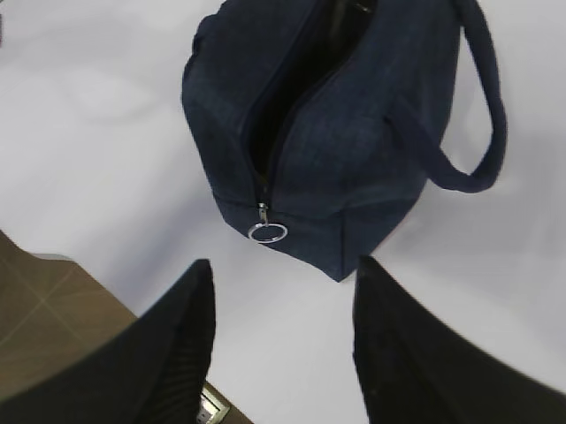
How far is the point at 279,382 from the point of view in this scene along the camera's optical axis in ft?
1.125

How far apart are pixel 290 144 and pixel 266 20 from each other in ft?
0.277

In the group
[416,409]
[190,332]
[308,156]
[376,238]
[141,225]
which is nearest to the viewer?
[416,409]

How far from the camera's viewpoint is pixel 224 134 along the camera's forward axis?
0.249 meters

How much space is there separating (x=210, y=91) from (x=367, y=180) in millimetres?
102

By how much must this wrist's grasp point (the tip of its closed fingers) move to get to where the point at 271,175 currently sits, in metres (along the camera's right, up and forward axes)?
(-0.007, 0.037, 0.128)

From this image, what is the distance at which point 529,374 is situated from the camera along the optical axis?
12.56 inches

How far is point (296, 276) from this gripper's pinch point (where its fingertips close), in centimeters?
26.8

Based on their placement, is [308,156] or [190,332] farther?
[308,156]

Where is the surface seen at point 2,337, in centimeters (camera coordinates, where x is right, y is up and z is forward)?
(-85.1, -42.8, 131.5)

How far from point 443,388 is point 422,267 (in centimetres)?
32.4

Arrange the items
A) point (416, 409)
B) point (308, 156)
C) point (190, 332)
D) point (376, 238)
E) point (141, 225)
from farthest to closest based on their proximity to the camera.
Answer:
point (141, 225)
point (376, 238)
point (308, 156)
point (190, 332)
point (416, 409)

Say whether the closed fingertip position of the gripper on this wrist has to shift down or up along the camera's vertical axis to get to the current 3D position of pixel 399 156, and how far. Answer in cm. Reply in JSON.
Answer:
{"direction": "up", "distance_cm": 4.8}

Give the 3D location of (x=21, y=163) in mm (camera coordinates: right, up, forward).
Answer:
(-301, 37, 501)

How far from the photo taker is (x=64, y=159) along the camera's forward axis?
49.5 cm

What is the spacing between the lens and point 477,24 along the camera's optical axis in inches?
11.42

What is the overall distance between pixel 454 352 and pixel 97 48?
630 millimetres

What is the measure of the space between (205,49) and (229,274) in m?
0.210

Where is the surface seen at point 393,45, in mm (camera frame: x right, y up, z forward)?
(63, 86, 250)

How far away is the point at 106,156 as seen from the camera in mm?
488

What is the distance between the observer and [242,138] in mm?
244

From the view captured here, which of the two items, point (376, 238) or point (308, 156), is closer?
point (308, 156)

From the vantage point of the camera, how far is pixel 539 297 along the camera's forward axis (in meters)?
0.345

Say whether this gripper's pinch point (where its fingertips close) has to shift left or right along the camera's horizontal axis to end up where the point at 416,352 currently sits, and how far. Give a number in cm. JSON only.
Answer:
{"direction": "right", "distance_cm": 2.3}

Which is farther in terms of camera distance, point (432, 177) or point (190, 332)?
point (432, 177)

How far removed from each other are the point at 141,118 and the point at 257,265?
0.240 metres

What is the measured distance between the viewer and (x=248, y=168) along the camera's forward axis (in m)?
0.257
